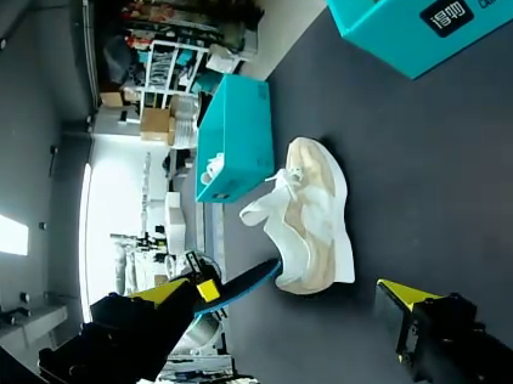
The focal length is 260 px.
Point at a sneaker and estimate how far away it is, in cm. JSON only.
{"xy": [300, 213], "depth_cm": 38.8}
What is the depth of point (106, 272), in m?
3.781
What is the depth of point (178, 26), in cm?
259.5
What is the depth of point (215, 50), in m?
3.021
